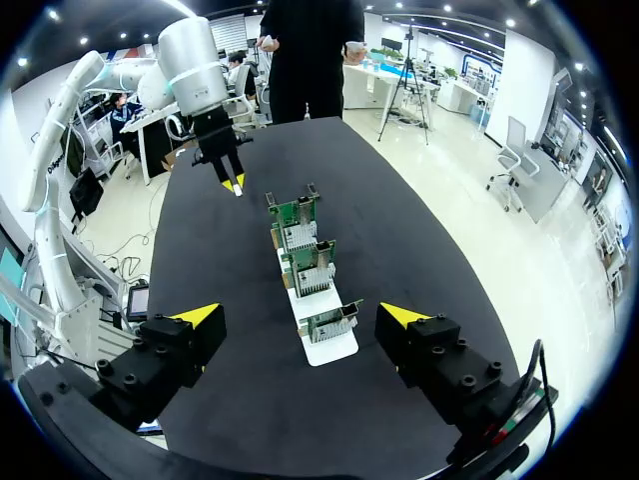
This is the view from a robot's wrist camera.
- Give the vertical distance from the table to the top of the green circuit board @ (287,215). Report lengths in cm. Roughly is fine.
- 15 cm
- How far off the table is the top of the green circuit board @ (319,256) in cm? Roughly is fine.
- 15 cm
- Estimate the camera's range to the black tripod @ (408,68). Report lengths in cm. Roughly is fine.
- 176 cm
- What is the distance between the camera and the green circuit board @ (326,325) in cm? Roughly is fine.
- 22 cm
